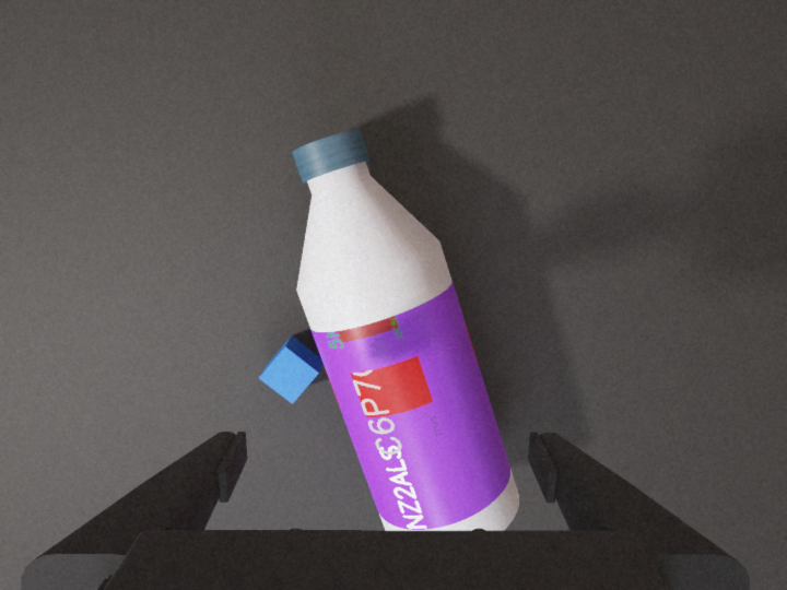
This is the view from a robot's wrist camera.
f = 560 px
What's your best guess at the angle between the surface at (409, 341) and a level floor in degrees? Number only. 14
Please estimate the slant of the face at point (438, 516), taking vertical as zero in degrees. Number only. 84
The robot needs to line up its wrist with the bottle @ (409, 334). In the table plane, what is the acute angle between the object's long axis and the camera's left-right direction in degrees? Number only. 72
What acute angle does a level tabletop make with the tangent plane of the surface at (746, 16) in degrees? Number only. 0
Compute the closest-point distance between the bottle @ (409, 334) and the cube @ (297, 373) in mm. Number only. 9
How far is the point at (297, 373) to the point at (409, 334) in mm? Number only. 74
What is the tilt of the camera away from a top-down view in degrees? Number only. 11
